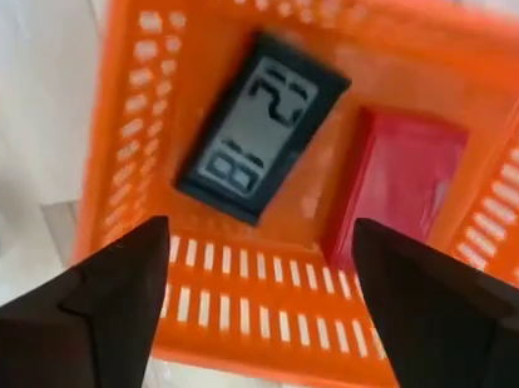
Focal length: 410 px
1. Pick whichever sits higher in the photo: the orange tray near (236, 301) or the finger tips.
the finger tips
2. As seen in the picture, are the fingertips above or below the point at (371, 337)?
above
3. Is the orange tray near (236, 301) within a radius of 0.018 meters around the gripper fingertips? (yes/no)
no
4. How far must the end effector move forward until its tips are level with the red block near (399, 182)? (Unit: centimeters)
3.7 centimeters
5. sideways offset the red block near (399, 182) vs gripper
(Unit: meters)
right: 0.052 meters
